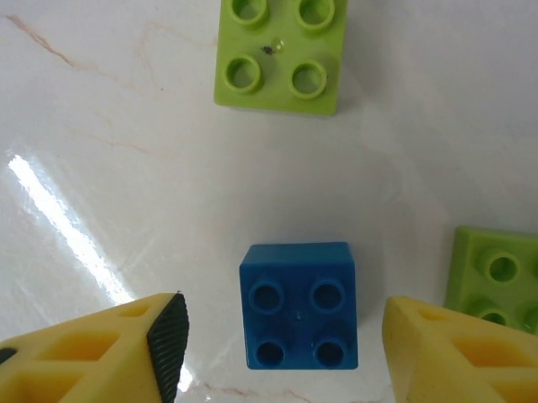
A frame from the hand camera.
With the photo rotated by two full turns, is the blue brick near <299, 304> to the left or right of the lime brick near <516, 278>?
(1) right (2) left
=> 2
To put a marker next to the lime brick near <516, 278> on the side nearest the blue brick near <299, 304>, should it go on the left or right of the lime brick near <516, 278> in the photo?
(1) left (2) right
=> 1
